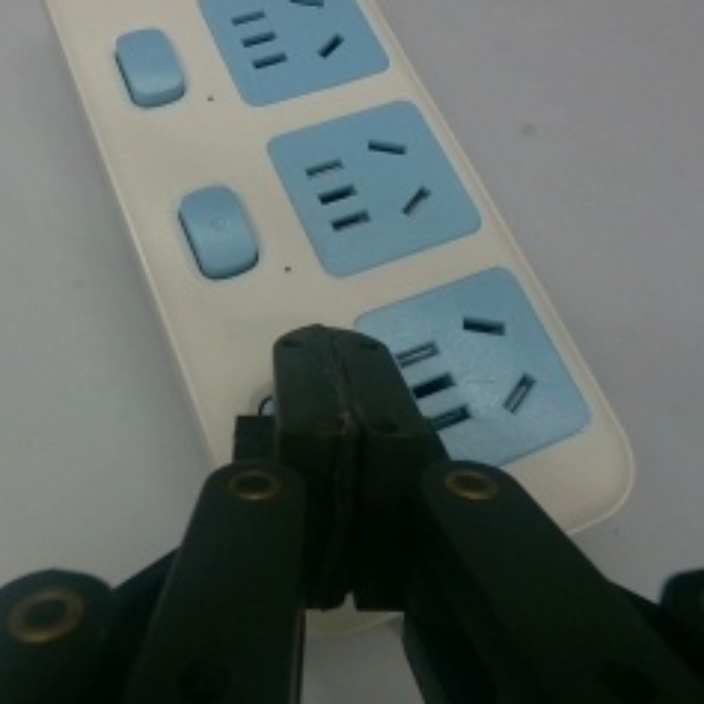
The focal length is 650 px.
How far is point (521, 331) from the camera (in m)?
0.120
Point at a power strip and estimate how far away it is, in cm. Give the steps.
Location: (313, 218)
Edges: (161, 314), (488, 197)
Apparent size = sqrt((488 - 161)^2 + (314 - 197)^2) = 347 px
Real size: about 7.0 cm
Distance from the camera = focal length * real size / apparent size = 650 * 7.0 / 347 = 13.1 cm
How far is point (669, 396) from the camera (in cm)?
14.9
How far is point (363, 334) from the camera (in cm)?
11.8
